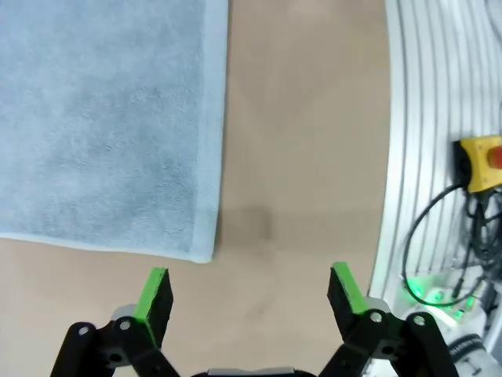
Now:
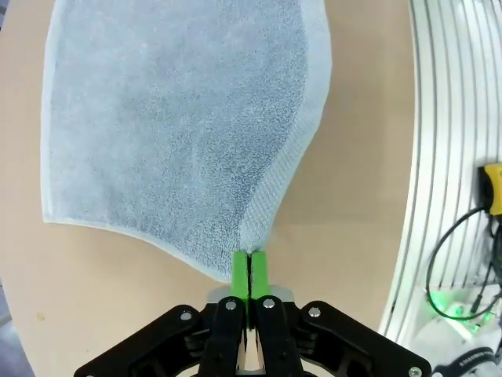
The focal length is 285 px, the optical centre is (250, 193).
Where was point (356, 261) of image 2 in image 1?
[329, 252]
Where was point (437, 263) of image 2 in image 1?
[413, 247]
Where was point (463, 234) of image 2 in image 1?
[440, 214]
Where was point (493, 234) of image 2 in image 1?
[471, 213]
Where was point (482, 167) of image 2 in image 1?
[458, 141]
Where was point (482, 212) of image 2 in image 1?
[459, 190]
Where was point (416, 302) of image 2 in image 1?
[392, 290]
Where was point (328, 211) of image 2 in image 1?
[291, 192]
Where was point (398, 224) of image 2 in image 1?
[376, 204]
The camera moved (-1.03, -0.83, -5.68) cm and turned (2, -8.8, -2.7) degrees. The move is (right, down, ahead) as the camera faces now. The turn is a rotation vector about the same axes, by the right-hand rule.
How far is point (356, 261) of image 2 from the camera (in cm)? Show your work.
Same point in image 1: (329, 252)
Lens distortion: too large to triangulate
Estimated depth ≈ 27.8 cm
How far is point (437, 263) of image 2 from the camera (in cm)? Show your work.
Same point in image 1: (413, 247)
Lens distortion: too large to triangulate
Estimated depth ≈ 40.6 cm
